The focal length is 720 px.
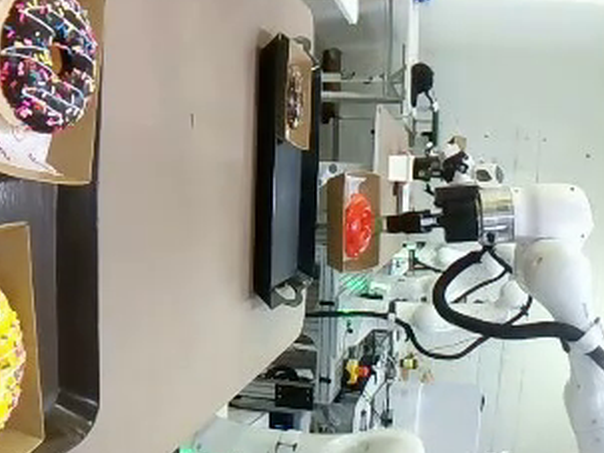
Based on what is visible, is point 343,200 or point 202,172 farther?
point 343,200

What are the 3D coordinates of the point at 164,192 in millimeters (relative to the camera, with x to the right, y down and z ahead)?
(-133, -34, 692)

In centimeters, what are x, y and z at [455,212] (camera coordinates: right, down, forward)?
(22.6, -2.3, 104.9)

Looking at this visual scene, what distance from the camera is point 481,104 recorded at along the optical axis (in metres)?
4.83

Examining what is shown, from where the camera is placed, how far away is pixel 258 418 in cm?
263.1

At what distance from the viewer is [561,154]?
4773 mm

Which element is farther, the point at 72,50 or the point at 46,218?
the point at 46,218

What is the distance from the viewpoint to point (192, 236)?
0.76 m

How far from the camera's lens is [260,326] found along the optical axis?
1.04 metres

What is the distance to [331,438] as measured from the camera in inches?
47.61

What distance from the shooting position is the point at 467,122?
486.2cm

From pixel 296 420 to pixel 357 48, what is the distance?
7.967 feet

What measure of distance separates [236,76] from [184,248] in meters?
0.26

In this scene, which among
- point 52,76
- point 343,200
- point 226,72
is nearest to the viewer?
point 52,76

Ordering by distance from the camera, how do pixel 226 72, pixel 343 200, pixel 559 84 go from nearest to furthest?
pixel 226 72, pixel 343 200, pixel 559 84

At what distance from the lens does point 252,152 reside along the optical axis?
960 millimetres

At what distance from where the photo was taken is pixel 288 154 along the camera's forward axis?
1.12m

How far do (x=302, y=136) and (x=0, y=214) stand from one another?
72.6 centimetres

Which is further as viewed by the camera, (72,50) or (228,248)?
(228,248)

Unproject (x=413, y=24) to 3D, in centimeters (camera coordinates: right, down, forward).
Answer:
(64.3, -116.4, 402.3)

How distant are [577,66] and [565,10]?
1.662 feet

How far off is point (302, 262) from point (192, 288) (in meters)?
0.47

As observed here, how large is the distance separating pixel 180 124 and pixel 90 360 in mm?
293
